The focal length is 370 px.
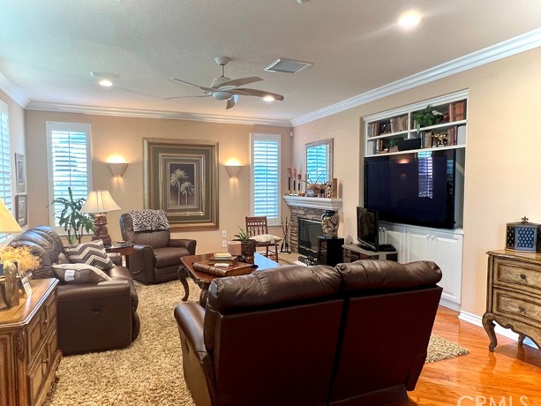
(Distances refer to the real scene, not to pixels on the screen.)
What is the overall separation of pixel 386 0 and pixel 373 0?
3.5 inches

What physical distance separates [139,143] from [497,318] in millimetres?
5852

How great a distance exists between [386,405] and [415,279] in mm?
917

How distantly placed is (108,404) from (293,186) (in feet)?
18.4

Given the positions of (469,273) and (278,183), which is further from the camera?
(278,183)

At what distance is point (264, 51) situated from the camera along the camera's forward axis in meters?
3.60

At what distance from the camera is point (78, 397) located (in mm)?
2452

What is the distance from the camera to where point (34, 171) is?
19.4ft

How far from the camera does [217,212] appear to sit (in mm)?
7115

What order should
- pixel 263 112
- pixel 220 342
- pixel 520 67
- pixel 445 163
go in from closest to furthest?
pixel 220 342 → pixel 520 67 → pixel 445 163 → pixel 263 112

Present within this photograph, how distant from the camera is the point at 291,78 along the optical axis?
4.51 metres

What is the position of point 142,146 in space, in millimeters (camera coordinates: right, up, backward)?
(-2304, 1008, -6561)

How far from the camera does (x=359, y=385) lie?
88.8 inches

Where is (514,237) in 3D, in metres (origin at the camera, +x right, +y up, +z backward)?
(2.17, -0.31, -3.26)

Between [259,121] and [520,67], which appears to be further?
[259,121]

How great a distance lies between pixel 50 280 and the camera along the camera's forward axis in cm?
270

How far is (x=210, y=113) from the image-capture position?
6.75 metres

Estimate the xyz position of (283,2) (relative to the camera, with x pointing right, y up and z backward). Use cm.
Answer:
(9, 143, -262)

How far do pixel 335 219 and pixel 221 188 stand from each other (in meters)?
2.38

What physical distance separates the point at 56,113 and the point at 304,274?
5.81 m

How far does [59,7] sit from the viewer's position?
2689mm

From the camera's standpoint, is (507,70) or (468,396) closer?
(468,396)

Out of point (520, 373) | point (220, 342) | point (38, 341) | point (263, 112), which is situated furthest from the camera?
point (263, 112)
